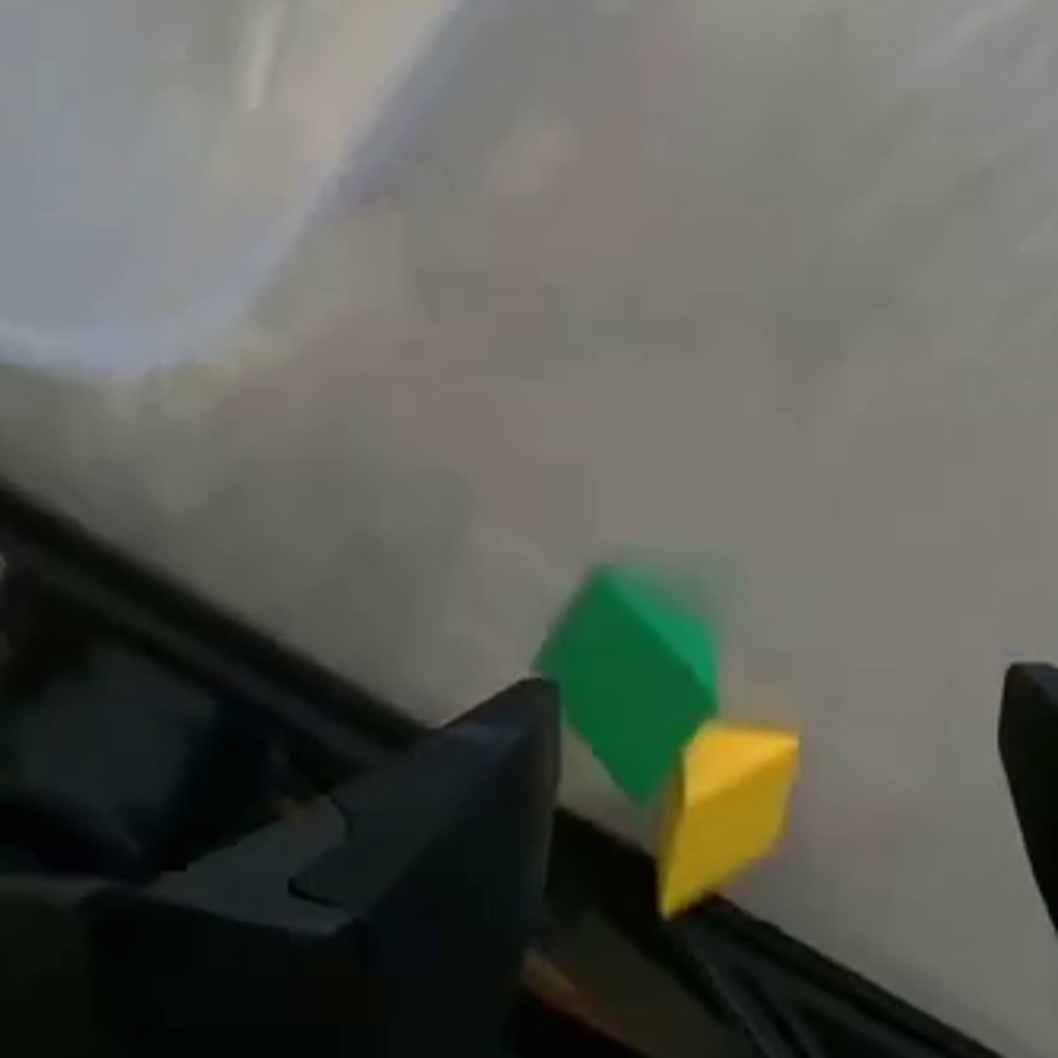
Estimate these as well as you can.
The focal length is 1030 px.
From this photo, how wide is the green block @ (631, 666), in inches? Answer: 1.5 inches
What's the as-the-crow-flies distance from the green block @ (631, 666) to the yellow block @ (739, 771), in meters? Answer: 0.033 meters
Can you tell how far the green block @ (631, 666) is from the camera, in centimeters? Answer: 21.3 centimeters
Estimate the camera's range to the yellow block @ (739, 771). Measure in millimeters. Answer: 218 millimeters
